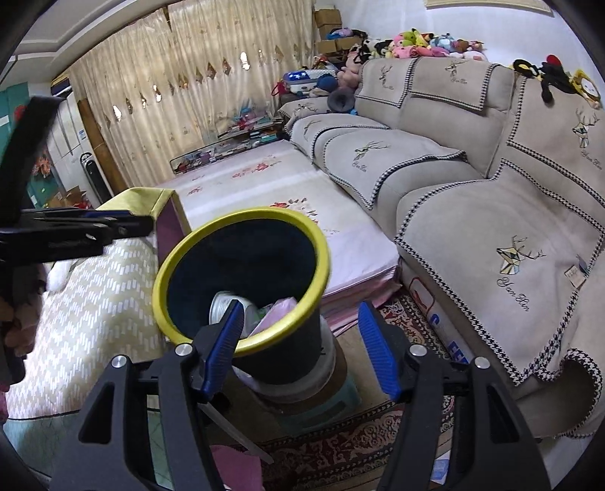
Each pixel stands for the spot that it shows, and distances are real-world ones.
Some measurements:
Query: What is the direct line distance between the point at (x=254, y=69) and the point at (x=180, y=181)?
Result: Somewhere around 60.0 in.
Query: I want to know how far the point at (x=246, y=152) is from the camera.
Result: 86.5 in, roughly.
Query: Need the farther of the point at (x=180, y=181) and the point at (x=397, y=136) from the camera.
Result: The point at (x=180, y=181), it's more distant.
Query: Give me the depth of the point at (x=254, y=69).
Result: 80.2 in from the camera.
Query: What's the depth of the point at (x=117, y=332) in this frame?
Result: The camera is 6.5 in from the point at (x=117, y=332).
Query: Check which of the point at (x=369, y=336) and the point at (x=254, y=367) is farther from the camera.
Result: That's the point at (x=254, y=367).
